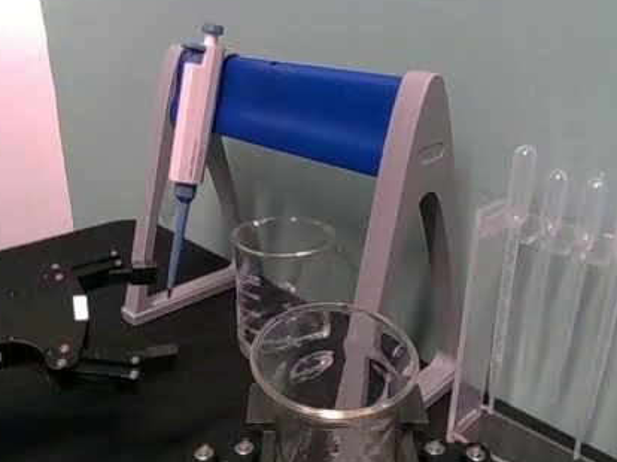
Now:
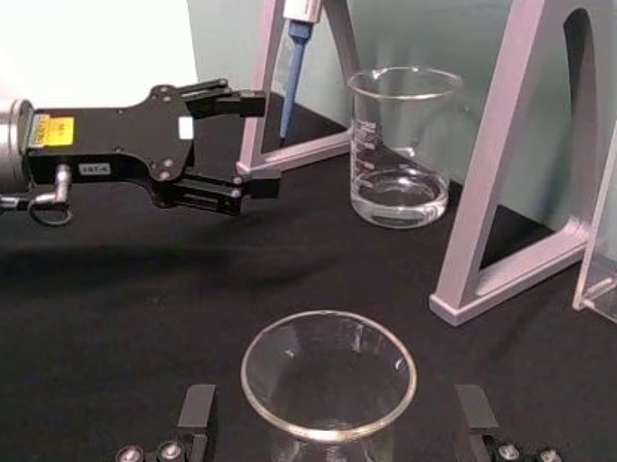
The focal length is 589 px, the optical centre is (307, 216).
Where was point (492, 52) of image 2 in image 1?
[359, 204]
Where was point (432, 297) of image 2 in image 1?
hidden
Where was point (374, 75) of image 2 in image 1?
[255, 224]
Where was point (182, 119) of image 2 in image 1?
[76, 298]
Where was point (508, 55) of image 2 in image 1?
[375, 233]
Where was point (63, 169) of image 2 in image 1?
out of view
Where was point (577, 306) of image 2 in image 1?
[450, 440]
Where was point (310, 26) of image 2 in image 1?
[195, 187]
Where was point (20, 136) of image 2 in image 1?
out of view
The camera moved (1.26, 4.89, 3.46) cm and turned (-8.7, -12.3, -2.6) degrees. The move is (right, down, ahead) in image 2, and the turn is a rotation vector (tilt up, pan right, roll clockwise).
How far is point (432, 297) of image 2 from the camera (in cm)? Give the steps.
Match in image 1: hidden, so can't triangulate
Depth ≈ 39.4 cm
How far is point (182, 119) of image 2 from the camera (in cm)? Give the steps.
Match in image 1: (76, 298)
Lens distortion: small
With the camera's turn undone = (76, 298) rotated by (8.7, 12.3, 2.6) degrees = (213, 199)
Parallax in y = 199 - 119 = 80 px
Pixels from centre = 199 - 216 = -17 px
Depth = (focal length · move down - pixels from centre · move ahead) / parallax = (589 · 4.89 - (-17) · 3.46) / 80 = (2880.21 - (-58.82)) / 80 = 2939.03 / 80 = 36.7 cm
